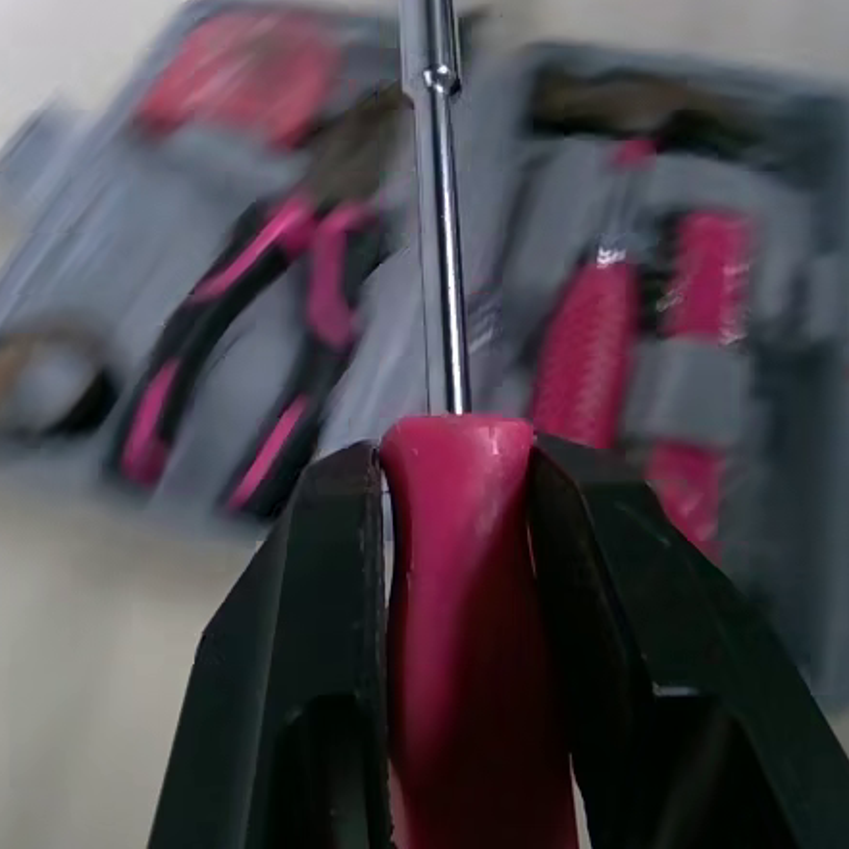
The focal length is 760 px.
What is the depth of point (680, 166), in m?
0.234
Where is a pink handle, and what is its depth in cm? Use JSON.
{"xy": [591, 337], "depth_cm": 20.2}
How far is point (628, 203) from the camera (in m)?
0.229
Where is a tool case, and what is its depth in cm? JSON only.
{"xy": [120, 218], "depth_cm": 23.7}
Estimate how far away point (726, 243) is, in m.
0.215
